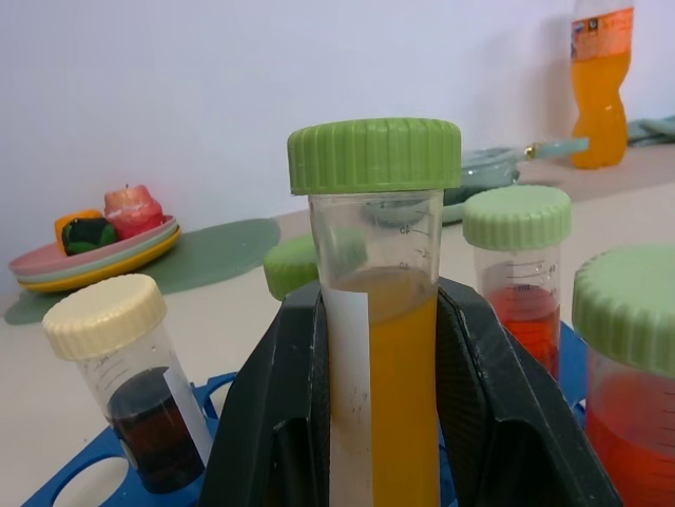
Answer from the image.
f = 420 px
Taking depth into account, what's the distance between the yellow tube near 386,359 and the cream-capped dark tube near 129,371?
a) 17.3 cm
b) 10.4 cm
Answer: b) 10.4 cm
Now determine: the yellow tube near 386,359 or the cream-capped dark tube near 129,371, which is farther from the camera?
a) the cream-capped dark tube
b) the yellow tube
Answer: a) the cream-capped dark tube
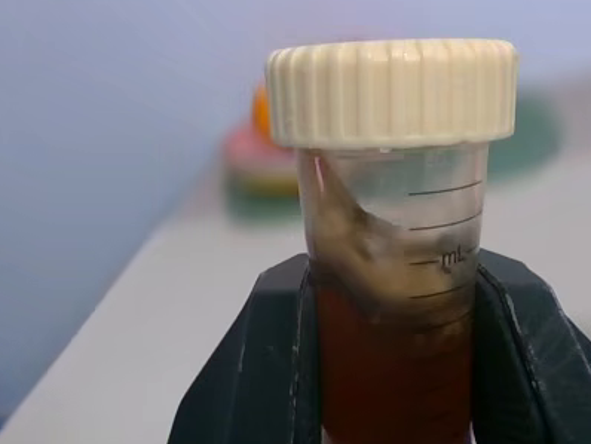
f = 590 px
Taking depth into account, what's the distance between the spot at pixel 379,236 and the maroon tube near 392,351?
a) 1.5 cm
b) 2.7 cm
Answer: a) 1.5 cm
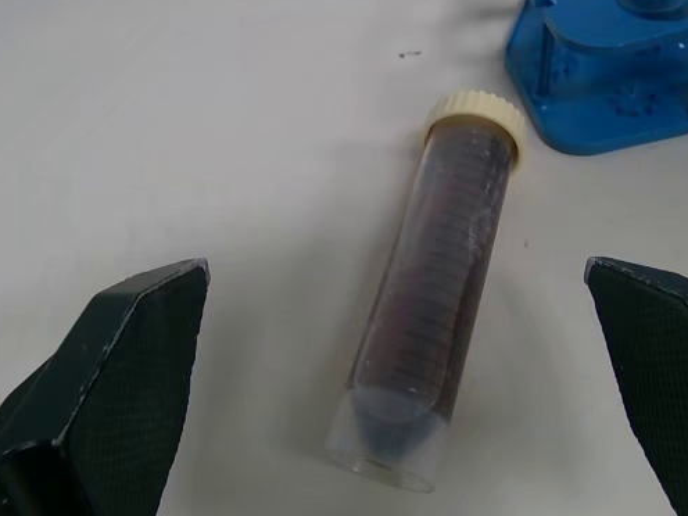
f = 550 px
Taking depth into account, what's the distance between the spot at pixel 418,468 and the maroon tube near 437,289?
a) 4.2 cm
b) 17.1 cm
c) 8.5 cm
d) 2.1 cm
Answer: a) 4.2 cm
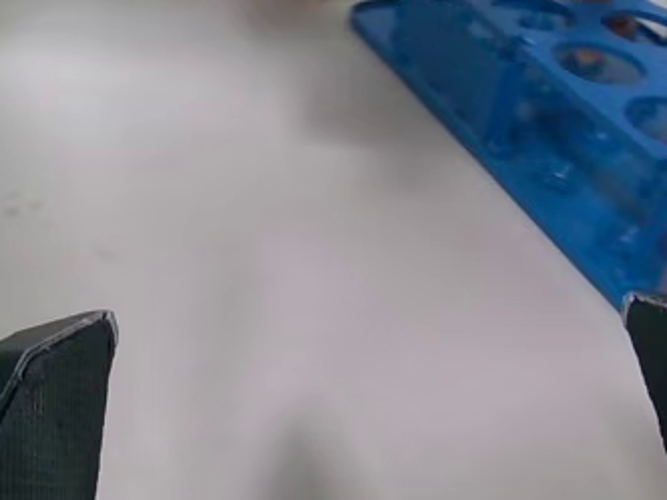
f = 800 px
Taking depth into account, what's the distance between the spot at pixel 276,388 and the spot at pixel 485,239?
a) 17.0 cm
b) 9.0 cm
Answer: b) 9.0 cm
